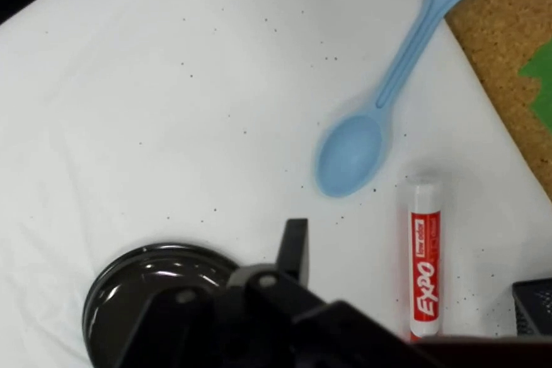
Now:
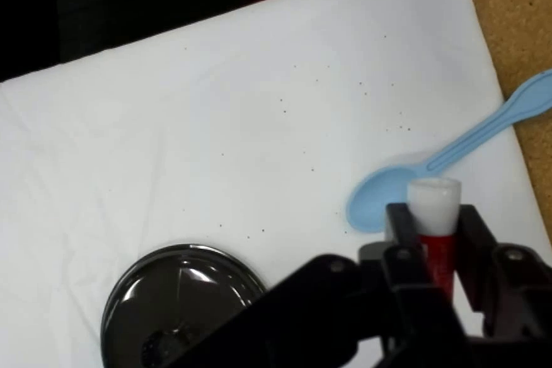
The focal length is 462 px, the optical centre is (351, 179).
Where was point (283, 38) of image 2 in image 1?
out of view
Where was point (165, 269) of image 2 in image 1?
[129, 278]
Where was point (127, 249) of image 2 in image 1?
[80, 270]
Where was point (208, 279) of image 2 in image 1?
[176, 274]
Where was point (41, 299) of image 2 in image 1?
[13, 342]
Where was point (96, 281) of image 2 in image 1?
[61, 309]
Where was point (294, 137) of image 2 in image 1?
[211, 101]
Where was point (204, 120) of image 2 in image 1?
[103, 111]
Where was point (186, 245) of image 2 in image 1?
[140, 249]
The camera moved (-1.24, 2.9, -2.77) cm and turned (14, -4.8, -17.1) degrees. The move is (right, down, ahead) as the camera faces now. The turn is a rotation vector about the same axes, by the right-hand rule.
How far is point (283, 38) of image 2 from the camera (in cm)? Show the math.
In image 1: out of view, so can't triangulate
Depth by eye: about 29.2 cm
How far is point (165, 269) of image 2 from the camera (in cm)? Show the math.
In image 1: (129, 278)
Lens distortion: small
With the camera's turn undone = (129, 278) rotated by (-14, 4.8, 17.1) degrees = (125, 328)
Shift in y = 328 - 269 = 59 px
Pixels from centre = 328 - 179 = 149 px
Depth = (focal length * move down - pixels from centre * move ahead) / shift = (462 * 2.9 - 149 * (-2.77)) / 59 = (1339.8 - (-412.73)) / 59 = 1752.53 / 59 = 29.7 cm
